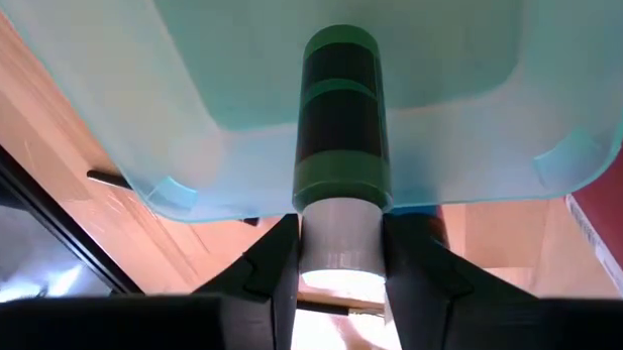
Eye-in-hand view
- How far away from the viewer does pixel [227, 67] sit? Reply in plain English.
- The estimated depth of pixel [227, 67] from the camera is 17.8 centimeters.
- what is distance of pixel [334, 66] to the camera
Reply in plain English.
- Pixel [334, 66] sits 12.4 centimeters from the camera.
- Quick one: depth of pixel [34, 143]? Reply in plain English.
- The range from the camera to pixel [34, 143] is 24.3 centimeters.
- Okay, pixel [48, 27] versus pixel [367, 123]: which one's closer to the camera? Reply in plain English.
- Out of pixel [48, 27] and pixel [367, 123], closest to the camera is pixel [367, 123].
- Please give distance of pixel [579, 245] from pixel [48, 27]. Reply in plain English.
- Taking depth into account, pixel [579, 245] and pixel [48, 27] are 34.9 centimeters apart.
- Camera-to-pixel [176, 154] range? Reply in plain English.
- The estimated depth of pixel [176, 154] from the camera is 22.4 centimeters.
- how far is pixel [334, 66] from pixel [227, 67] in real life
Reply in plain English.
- distance from pixel [227, 67] to pixel [334, 66] is roughly 7.9 centimeters
